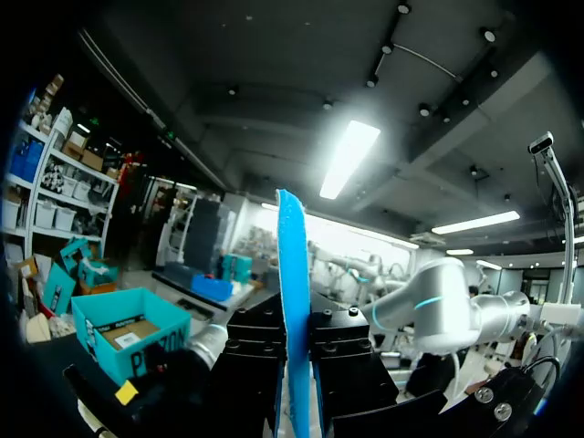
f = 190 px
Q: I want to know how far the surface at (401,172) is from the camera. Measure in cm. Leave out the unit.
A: 289
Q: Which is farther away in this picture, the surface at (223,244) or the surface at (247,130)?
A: surface at (247,130)
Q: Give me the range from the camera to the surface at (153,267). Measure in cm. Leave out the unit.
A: 365
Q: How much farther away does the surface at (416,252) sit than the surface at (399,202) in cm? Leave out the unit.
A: 125
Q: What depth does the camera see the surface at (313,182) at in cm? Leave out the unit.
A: 568
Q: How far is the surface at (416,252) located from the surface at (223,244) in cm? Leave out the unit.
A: 657
